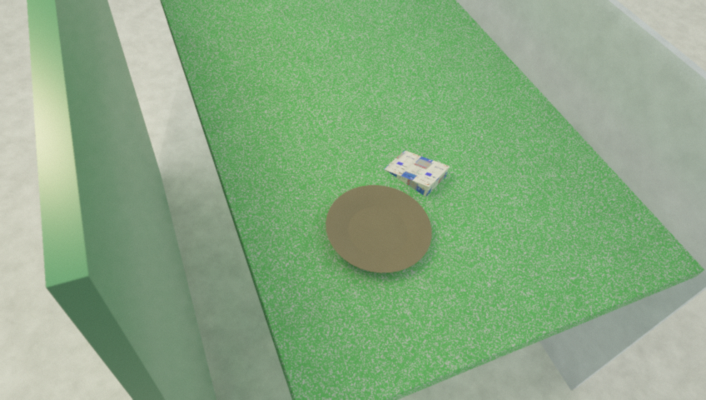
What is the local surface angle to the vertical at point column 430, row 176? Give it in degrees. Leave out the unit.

73

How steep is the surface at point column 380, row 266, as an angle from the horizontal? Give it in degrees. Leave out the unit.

22

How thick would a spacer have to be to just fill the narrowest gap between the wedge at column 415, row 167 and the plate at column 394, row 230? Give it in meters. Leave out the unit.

0.04

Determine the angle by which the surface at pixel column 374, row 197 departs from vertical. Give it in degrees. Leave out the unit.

68

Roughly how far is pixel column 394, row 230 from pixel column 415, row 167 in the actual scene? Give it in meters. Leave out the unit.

0.16

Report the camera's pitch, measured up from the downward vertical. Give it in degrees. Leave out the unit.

39

